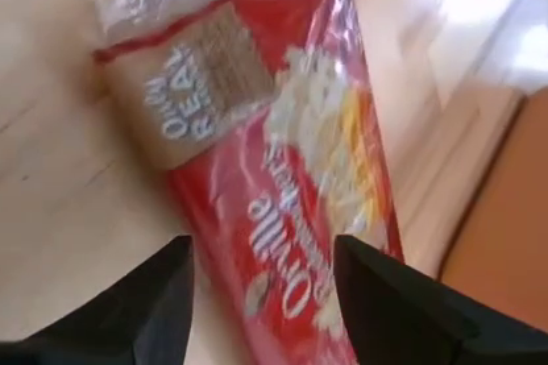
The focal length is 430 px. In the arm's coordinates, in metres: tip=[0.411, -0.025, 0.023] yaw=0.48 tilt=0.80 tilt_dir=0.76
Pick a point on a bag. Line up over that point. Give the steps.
Bag: pixel (258, 162)
Where the gripper would land: (228, 238)
Gap right in the image: about 0.011 m
Gap up in the image: about 0.021 m
Image right, in the arm's axes = (cos(yaw), sin(yaw)) = (cos(0.48), sin(0.48)) = (0.887, 0.462)
Image up, in the arm's axes = (-sin(yaw), cos(yaw)) = (-0.462, 0.887)
Move = gap right * image right + gap up * image up = 0.011 * (0.887, 0.462) + 0.021 * (-0.462, 0.887) = (0.000, 0.024) m
Goal = tip + move = (0.411, -0.025) + (0.000, 0.024) = (0.411, -0.001) m
Length of the move = sqrt(0.000^2 + 0.024^2) = 0.024 m
Already lined up (within 0.02 m)? 0.024 >= 0.02, so no
